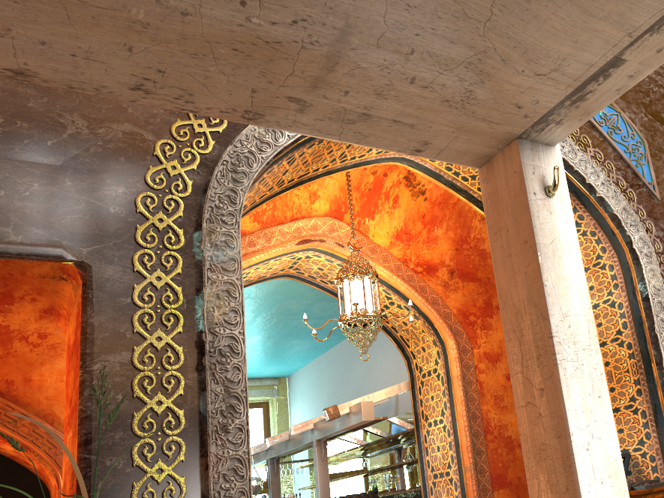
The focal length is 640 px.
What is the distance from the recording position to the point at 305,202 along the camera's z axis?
7.91 m

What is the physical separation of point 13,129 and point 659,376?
4932 mm

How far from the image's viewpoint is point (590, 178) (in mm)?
5527

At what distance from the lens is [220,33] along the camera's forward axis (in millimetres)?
1757

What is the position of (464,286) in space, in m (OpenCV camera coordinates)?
(1.81, 0.51, 8.69)

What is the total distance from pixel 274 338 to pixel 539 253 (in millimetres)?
10266

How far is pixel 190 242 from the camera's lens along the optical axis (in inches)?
156

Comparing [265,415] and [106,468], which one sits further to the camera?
[265,415]

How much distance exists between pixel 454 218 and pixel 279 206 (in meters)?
2.40

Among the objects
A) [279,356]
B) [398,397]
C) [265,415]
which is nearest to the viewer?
[398,397]

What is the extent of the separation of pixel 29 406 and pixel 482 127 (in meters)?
5.46

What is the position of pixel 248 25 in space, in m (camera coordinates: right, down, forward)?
(-0.21, -0.55, 1.74)

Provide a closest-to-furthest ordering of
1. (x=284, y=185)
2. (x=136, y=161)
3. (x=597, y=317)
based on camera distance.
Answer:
(x=136, y=161)
(x=284, y=185)
(x=597, y=317)

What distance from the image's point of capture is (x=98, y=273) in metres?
3.72

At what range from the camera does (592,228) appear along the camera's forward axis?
5775 millimetres

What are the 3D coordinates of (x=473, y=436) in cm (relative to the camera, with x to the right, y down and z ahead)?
(179, 239, 782)

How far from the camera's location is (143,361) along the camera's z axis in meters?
3.62

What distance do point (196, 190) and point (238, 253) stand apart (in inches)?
18.6

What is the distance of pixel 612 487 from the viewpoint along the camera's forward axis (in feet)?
6.07

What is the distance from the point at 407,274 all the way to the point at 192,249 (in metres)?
4.75

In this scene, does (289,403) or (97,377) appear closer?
(97,377)

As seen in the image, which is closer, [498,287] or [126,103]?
[498,287]

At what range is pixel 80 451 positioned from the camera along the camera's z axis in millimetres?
3366
